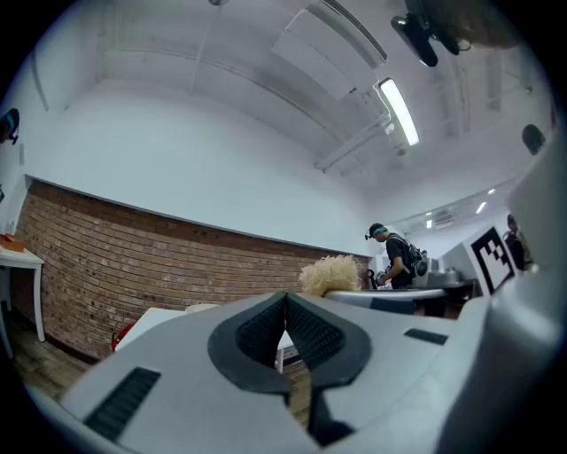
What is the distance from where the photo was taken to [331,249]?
185.4 centimetres

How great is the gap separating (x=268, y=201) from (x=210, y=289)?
3.393 feet

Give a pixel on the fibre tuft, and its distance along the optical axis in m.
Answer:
(331, 275), 0.113 m

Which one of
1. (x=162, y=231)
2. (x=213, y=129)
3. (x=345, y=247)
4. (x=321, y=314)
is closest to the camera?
(x=321, y=314)

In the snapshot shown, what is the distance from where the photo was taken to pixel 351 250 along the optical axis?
2.167 metres

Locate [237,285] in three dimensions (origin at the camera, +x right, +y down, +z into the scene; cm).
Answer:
(-42.7, 55.1, 114.8)

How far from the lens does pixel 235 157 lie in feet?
4.379

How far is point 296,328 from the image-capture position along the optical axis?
88mm

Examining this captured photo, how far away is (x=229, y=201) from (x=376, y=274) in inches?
124.35

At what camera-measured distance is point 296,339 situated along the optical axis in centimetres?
8.6

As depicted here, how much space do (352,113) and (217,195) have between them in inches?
91.88

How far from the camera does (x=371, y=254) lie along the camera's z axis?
2679 mm

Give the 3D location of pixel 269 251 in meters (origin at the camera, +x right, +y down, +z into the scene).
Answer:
(-0.154, 0.270, 1.440)

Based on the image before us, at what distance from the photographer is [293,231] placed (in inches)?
60.10

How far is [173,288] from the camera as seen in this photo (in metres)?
0.834

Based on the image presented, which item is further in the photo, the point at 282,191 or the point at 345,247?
the point at 345,247

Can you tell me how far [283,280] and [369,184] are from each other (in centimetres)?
331.4

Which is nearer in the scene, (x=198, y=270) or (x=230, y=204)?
(x=198, y=270)
